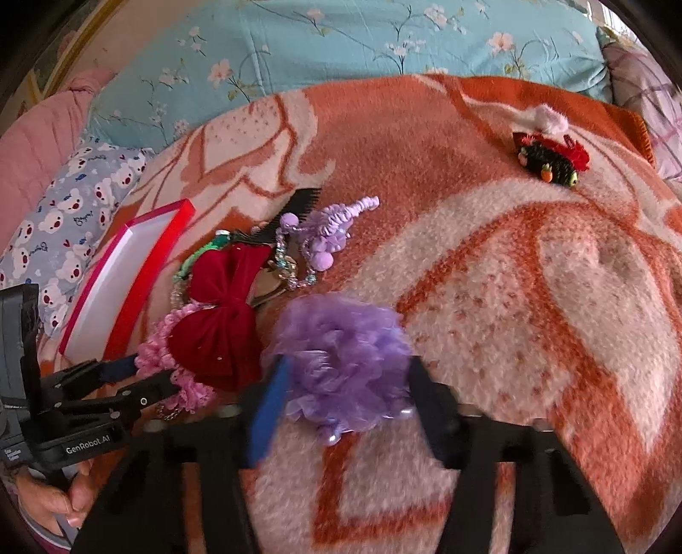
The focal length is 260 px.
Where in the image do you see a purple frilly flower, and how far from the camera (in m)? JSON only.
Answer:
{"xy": [345, 353], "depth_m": 0.124}

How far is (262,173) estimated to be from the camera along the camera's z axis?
371mm

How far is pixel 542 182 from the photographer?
0.767 ft

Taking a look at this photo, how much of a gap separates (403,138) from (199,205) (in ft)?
1.063

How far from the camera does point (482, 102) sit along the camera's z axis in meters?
0.354

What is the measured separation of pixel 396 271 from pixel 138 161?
2.482 ft

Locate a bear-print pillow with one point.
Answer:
[72,213]

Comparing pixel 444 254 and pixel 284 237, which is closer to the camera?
pixel 444 254

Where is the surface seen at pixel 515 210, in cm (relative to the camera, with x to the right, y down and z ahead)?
(16.9, -8.3, 21.6)

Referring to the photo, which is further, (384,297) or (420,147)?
(420,147)

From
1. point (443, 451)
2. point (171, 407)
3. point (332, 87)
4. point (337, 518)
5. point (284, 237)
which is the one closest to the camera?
point (443, 451)

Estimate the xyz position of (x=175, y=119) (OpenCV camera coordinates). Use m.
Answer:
(-0.427, -0.432, 0.443)

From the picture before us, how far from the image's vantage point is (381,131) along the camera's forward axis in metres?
0.355

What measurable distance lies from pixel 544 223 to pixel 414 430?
229mm

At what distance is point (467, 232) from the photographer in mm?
211

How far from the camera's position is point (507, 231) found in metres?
0.204

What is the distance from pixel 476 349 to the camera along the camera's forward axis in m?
0.145

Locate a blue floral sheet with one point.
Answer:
[341, 47]

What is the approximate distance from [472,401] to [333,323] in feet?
0.290

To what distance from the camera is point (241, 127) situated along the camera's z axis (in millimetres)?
427
